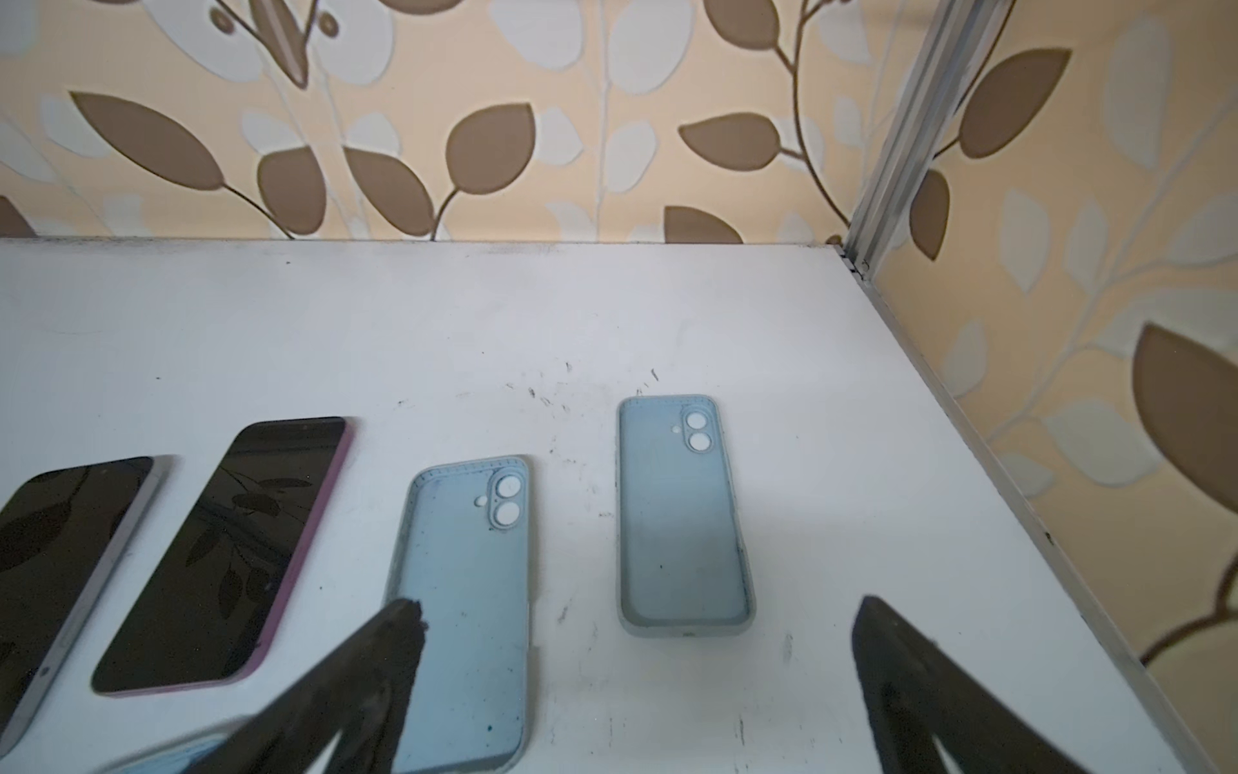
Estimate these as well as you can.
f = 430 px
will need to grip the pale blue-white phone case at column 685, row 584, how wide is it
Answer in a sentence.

To grasp the pale blue-white phone case at column 685, row 584, the gripper must open about 0.072 m.

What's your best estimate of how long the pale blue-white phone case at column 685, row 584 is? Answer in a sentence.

Tip to tip, the pale blue-white phone case at column 685, row 584 measures about 0.151 m.

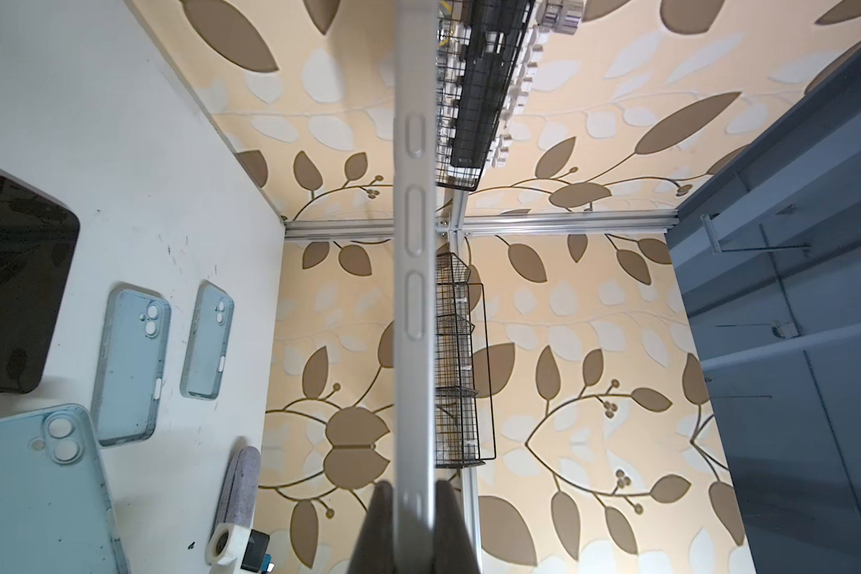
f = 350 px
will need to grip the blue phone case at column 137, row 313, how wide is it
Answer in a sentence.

To grasp the blue phone case at column 137, row 313, the gripper must open about 0.072 m.

